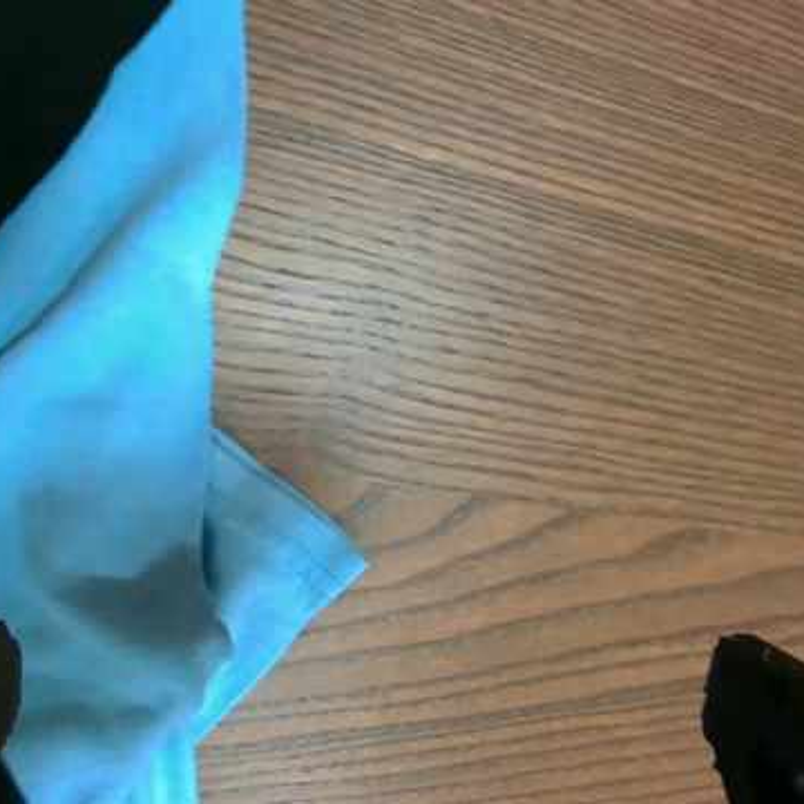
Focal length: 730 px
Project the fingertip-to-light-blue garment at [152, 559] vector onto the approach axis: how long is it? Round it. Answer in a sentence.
Along where the gripper points, the separation between its tips and the light-blue garment at [152, 559] is 7 centimetres.
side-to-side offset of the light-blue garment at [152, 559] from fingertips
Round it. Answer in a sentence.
The sideways correction needed to align the end effector with the light-blue garment at [152, 559] is 5 centimetres left.
